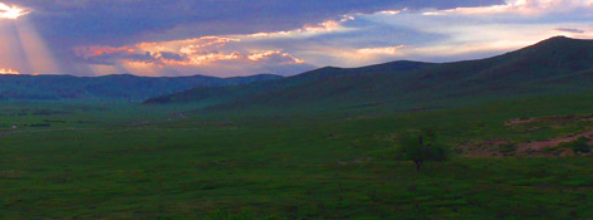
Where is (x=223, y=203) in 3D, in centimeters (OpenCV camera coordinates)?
(-465, 588, 5252)

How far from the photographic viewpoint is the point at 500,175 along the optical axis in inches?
2639

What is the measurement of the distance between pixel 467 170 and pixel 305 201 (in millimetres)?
21004

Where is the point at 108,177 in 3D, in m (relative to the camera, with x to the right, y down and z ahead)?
(-16.75, 6.05, 73.16)

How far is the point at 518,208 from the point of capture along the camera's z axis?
4986 centimetres

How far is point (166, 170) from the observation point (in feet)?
258

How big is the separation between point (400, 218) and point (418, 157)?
23683mm

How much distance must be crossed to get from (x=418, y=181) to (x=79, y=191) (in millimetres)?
25166

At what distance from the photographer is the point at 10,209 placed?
53.0 metres

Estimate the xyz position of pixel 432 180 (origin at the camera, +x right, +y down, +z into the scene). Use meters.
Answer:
(9.76, 5.15, 62.35)

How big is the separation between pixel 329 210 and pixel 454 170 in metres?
22.1

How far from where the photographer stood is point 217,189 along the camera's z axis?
202 feet

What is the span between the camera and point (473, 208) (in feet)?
164

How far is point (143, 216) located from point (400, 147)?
3158cm

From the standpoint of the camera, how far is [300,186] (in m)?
60.3

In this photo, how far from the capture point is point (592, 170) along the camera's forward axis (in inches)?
2656

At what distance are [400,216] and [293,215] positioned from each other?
610 cm

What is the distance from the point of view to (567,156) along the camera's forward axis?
7985cm
